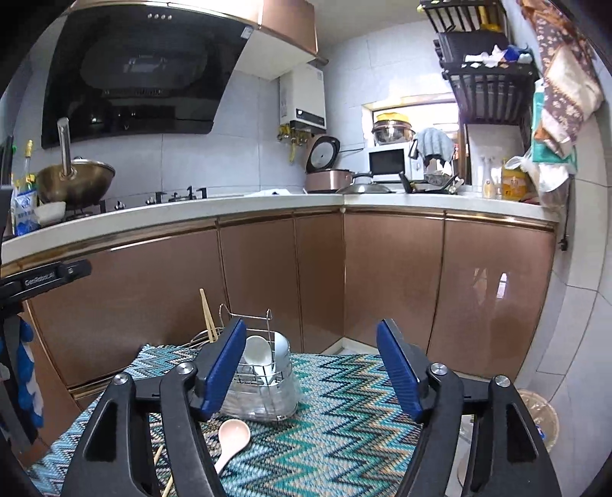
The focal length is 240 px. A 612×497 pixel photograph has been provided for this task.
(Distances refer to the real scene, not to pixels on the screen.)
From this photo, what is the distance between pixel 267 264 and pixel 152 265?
0.37 m

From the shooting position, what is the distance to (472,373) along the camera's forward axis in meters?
0.75

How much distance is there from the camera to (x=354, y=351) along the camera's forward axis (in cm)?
117.4

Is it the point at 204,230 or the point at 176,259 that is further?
the point at 204,230

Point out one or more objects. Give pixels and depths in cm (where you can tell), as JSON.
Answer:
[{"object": "loose chopstick", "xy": [168, 486]}, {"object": "wok", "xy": [77, 182]}, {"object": "white worktop", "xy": [268, 201], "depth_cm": 71.2}, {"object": "wire utensil rack", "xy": [254, 367]}, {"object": "pink spoon", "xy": [231, 440], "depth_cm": 24.7}]

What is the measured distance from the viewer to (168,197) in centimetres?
76.9

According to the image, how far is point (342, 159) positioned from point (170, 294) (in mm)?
1462

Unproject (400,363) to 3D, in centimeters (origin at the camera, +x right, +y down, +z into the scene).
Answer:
(3.6, 4.2, 8.5)

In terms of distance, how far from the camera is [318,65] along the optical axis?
4.693 ft

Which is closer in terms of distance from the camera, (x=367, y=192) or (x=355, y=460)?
(x=355, y=460)

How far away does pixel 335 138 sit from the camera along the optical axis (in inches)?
56.68

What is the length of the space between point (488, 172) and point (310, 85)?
4.164 ft

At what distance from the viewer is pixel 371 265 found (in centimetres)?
100.2

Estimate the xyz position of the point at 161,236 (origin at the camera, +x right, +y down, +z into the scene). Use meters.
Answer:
(-0.361, -0.057, 0.485)

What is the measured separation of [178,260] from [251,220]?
0.830 feet

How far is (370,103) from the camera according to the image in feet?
4.41

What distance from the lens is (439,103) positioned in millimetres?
1117

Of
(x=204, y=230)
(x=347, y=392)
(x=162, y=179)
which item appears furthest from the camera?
(x=162, y=179)
